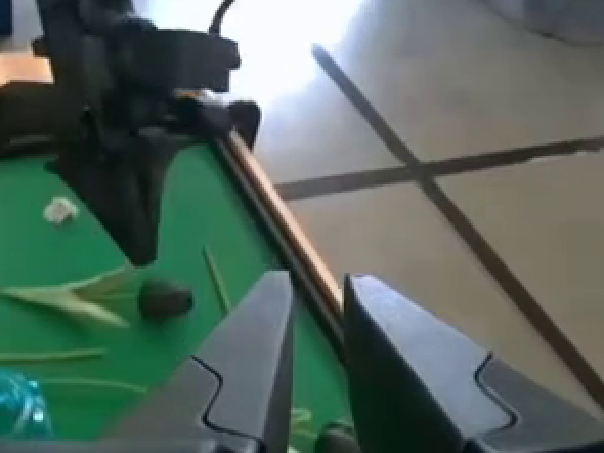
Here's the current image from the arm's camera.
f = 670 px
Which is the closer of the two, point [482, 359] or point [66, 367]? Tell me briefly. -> point [482, 359]
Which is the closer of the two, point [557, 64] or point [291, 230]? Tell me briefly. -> point [291, 230]
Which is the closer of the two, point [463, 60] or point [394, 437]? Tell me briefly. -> point [394, 437]
